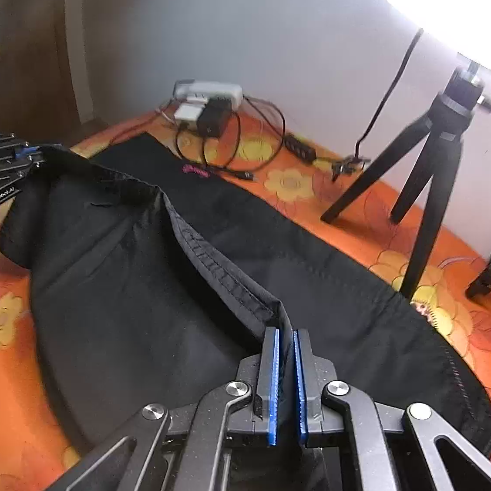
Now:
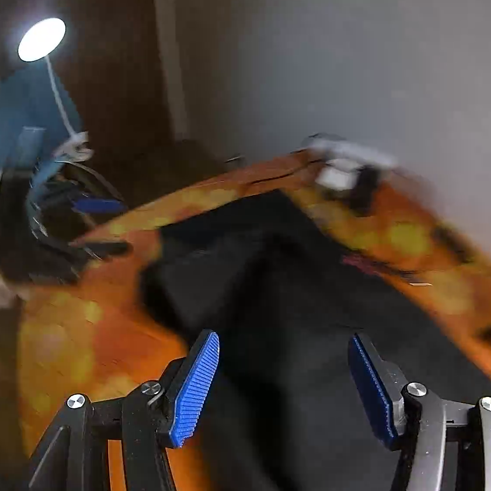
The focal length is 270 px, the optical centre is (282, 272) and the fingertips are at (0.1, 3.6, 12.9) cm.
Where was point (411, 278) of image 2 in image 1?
[252, 175]
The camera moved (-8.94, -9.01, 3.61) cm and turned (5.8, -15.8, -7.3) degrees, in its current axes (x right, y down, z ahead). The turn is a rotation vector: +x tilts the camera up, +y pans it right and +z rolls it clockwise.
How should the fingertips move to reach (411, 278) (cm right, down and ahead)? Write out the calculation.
Same point in image 1: (252, 175)
Lens distortion: too large to triangulate
Depth by eye ≈ 28.4 cm
Right of the camera ≈ 14.9 cm
Down from the camera ≈ 0.7 cm
From the fingertips = (right, down, depth) - fingertips = (14.9, 0.7, 28.4) - (0.1, 3.6, 12.9) = (14.8, -2.9, 15.5) cm
Between the fingers? no
